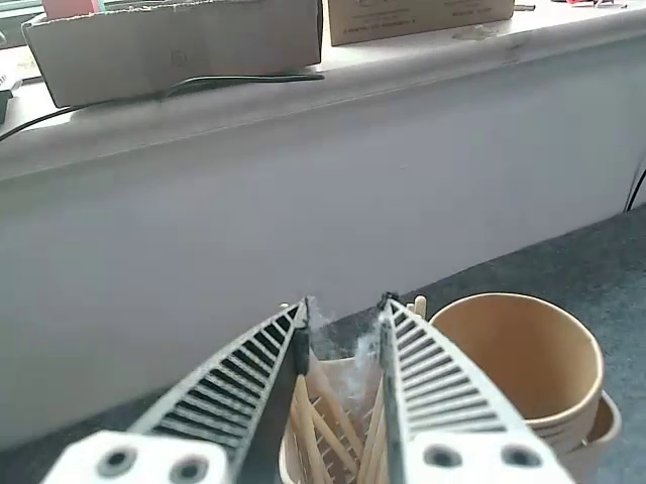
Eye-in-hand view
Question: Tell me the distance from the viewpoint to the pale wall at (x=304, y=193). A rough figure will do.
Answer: approx. 42 centimetres

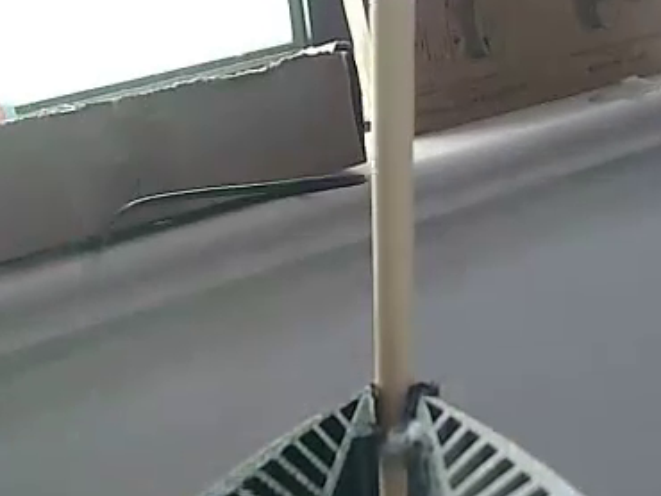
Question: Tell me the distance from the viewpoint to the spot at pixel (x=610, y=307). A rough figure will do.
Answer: approx. 44 centimetres

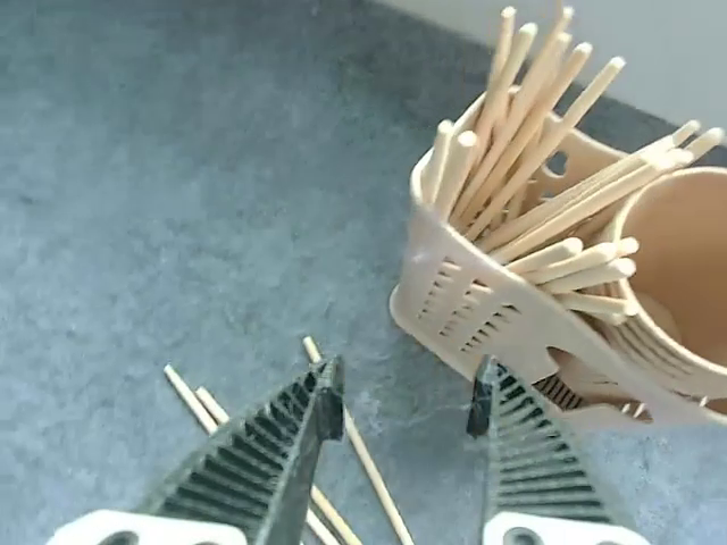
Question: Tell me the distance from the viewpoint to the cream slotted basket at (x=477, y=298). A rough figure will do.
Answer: approx. 22 centimetres

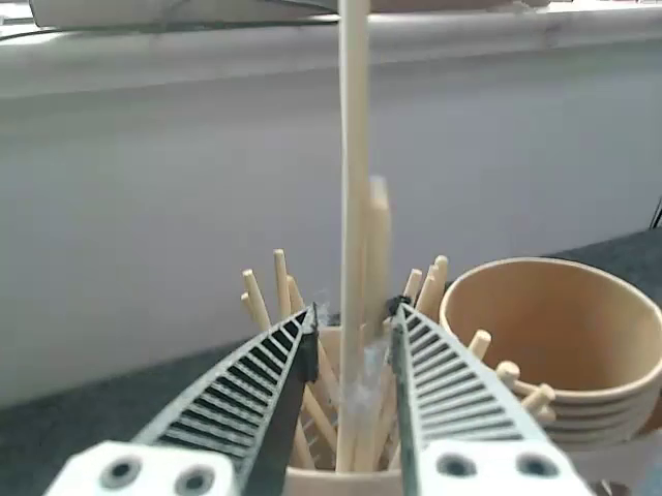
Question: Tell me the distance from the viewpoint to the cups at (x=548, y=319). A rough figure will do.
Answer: approx. 21 centimetres

